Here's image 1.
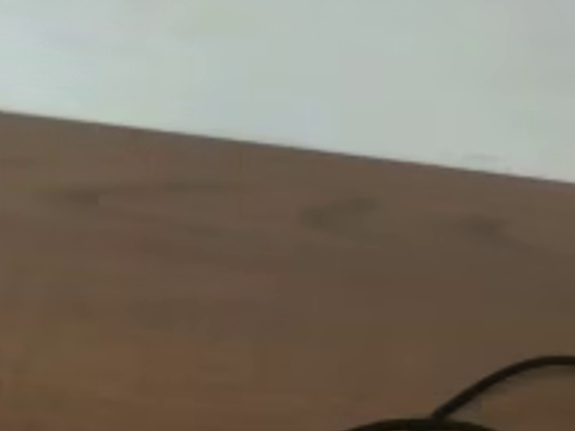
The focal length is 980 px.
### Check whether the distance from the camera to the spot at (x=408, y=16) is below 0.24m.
No

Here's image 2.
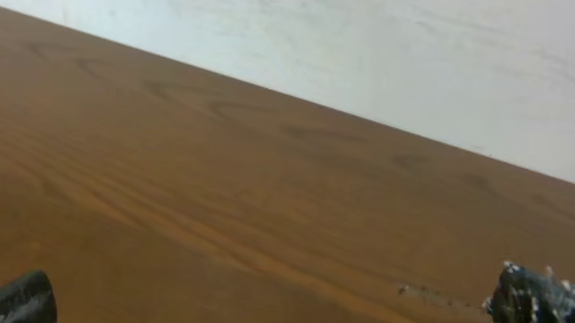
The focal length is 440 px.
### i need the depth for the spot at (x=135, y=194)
0.375m

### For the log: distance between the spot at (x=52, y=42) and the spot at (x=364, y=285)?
0.544m

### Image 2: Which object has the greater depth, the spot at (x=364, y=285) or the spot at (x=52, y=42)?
The spot at (x=52, y=42)

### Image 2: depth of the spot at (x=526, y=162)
0.575m

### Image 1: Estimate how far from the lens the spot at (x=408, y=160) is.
0.603m

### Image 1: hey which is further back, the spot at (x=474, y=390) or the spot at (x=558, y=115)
The spot at (x=558, y=115)

